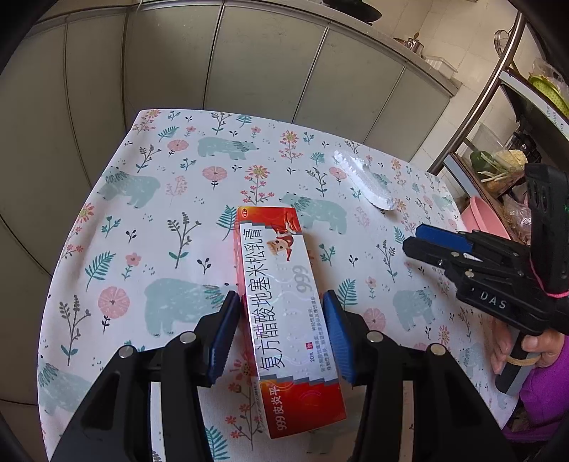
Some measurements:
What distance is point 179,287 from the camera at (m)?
0.122 m from the camera.
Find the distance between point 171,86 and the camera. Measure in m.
The depth is 0.625 m.
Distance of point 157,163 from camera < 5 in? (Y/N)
N.
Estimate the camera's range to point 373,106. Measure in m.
Roughly 0.823 m.
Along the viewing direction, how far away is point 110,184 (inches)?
That's 5.6 in.
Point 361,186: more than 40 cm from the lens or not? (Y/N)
N.
